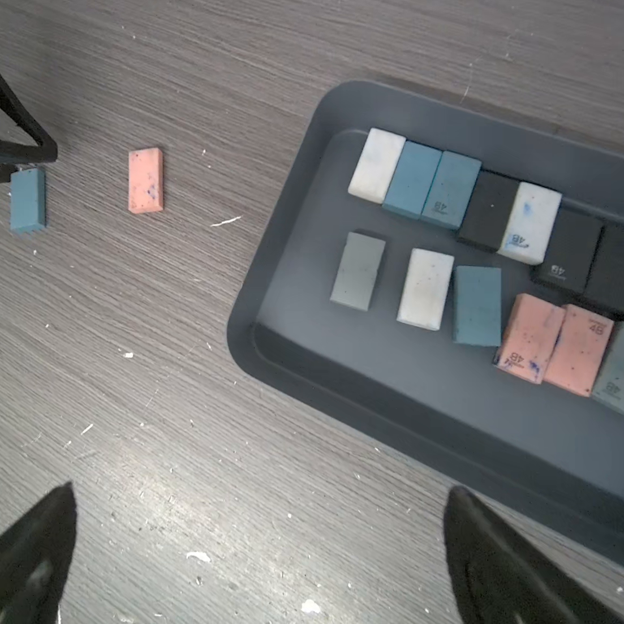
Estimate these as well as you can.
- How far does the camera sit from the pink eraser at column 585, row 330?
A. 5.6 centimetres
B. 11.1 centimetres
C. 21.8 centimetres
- C
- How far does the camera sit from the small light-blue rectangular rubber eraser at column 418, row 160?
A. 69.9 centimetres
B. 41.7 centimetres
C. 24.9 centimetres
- C
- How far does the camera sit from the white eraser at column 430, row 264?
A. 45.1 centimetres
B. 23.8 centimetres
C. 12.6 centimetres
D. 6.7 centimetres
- B
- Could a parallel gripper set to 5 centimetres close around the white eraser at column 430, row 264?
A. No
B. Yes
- B
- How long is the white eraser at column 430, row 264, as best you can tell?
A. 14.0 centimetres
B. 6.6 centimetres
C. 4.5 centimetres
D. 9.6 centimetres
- C
